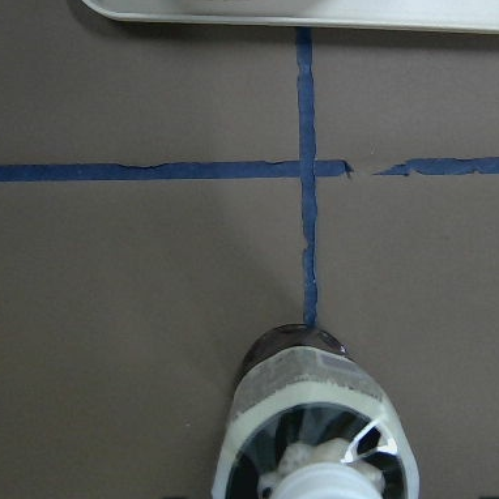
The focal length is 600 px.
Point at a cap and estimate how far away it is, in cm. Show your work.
Location: (318, 486)
Endpoints: (277, 486), (372, 486)
Span in pixels = 372 - 277 = 95 px
Physical span ≈ 2.4 cm
Distance = focal length * physical span / span in pixels = 600 * 2.4 / 95 = 15.2 cm
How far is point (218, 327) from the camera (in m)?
0.35
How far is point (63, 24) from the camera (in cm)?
36.9
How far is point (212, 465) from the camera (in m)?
0.34
